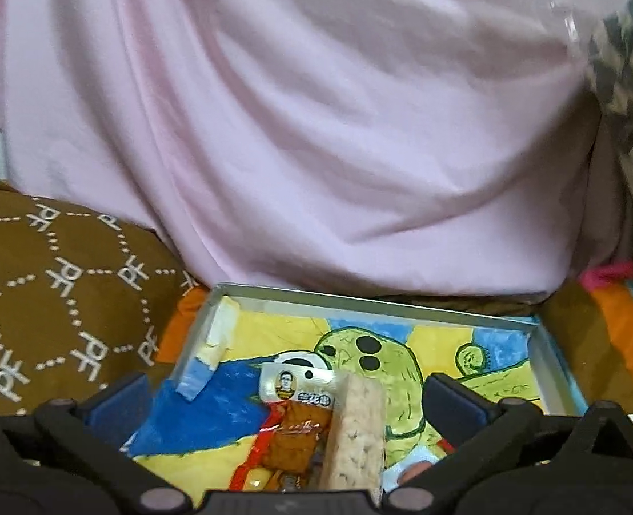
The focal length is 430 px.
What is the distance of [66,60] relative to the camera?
14.40 inches

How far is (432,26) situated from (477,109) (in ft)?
0.37

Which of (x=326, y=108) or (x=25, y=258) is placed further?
(x=326, y=108)

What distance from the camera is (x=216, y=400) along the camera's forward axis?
1.112 ft

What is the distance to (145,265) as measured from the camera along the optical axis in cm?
38.9

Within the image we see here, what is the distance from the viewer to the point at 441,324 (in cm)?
43.1

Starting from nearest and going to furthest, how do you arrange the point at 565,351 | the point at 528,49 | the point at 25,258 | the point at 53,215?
the point at 25,258 < the point at 53,215 < the point at 565,351 < the point at 528,49

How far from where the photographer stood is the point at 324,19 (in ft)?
1.34

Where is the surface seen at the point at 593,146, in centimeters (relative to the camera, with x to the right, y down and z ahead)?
(40.1, -16.2, 50.0)

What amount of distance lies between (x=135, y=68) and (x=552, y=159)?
50.9 cm

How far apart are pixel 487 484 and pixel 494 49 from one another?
0.51 metres

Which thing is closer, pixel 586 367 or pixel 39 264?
pixel 39 264

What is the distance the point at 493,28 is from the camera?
0.42 m

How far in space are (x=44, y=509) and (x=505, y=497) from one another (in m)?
0.07

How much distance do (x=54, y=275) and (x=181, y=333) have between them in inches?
5.52

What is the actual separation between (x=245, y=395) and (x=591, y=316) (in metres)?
0.37

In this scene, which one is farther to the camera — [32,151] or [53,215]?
[32,151]

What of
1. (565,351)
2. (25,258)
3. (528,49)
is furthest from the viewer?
(528,49)

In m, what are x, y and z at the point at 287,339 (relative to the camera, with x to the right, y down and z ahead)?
(-0.028, 0.081, 0.411)

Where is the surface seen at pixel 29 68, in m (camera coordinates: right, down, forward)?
(-0.316, -0.217, 0.359)

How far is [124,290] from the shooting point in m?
0.35

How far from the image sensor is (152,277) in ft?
1.28

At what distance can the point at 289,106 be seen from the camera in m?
0.43
